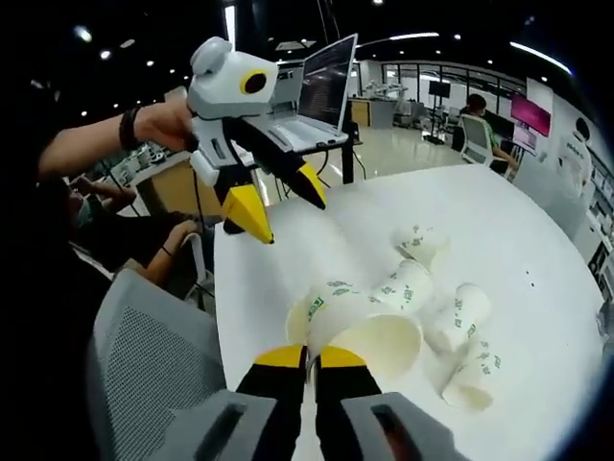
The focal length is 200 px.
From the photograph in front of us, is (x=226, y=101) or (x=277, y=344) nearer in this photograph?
(x=226, y=101)

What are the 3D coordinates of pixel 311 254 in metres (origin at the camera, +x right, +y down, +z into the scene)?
(0.005, 0.016, 0.357)

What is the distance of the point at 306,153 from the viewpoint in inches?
14.69

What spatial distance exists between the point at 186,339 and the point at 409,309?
299mm

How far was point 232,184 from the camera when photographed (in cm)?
13.6

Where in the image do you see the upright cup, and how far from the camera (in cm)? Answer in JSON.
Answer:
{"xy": [296, 320], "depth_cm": 17.1}

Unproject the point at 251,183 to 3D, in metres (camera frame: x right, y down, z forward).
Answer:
(-0.044, -0.048, 0.146)

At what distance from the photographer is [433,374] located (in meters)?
0.18

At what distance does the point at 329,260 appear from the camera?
0.34 m

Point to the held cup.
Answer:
(358, 322)

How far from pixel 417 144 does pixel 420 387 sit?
3.92 metres

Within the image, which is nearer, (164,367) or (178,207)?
(164,367)

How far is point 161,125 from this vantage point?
0.491ft

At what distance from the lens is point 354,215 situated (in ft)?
1.40

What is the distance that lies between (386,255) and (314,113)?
407 millimetres

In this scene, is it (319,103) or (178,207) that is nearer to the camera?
(319,103)

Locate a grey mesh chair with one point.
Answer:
(153,376)

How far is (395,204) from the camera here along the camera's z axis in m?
0.45

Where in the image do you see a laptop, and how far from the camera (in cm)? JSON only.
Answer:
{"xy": [327, 91], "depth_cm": 36.1}

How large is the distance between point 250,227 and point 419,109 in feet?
18.84

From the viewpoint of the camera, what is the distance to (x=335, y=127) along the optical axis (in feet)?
1.19
